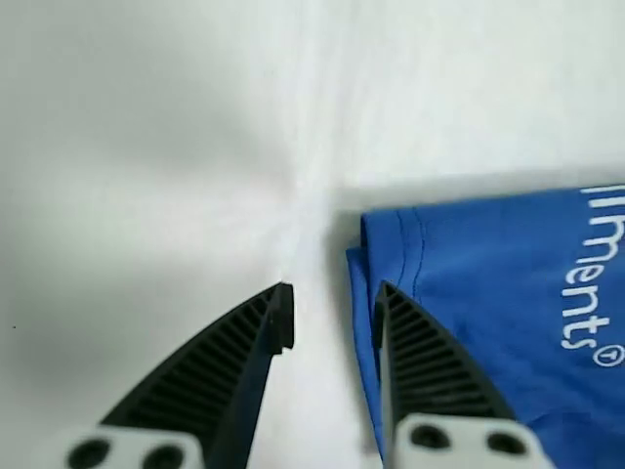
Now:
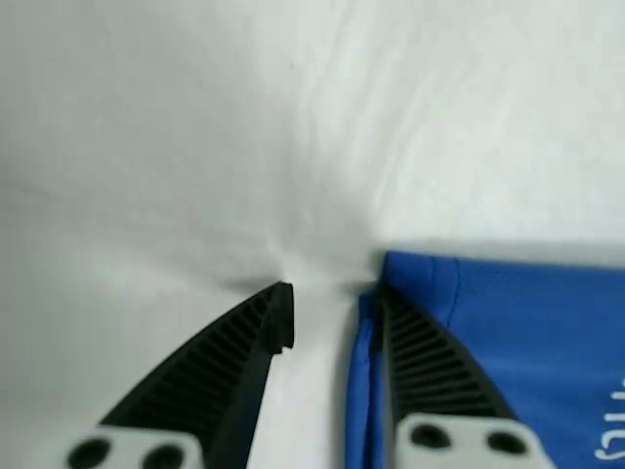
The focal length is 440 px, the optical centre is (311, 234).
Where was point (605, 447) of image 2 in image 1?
[568, 338]
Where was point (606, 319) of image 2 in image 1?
[537, 230]
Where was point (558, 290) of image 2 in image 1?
[493, 212]
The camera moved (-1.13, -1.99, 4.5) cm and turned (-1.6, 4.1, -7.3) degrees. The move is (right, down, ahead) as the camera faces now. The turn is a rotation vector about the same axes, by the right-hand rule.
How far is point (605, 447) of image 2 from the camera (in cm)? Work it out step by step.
In image 1: (568, 338)
Lens distortion: small
Without the rotation = (568, 338) rotated by (1.6, -4.1, 7.3) degrees = (512, 350)
Parallax in y = 350 - 447 = -97 px
Pixels from centre = 350 - 234 = 116 px
Depth = (focal length * move down - pixels from centre * move ahead) / parallax = (440 * (-1.99) - 116 * 4.5) / (-97) = (-875.6 - 522) / (-97) = -1397.6 / (-97) = 14.4 cm
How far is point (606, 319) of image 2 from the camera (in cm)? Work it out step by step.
In image 1: (537, 230)
Lens distortion: small
Without the rotation = (537, 230) rotated by (1.6, -4.1, 7.3) degrees = (498, 244)
Parallax in x = 498 - 606 = -108 px
Pixels from centre = 498 - 311 = 187 px
Depth = (focal length * move right - pixels from centre * move ahead) / parallax = (440 * (-1.13) - 187 * 4.5) / (-108) = (-497.2 - 841.5) / (-108) = -1338.7 / (-108) = 12.4 cm
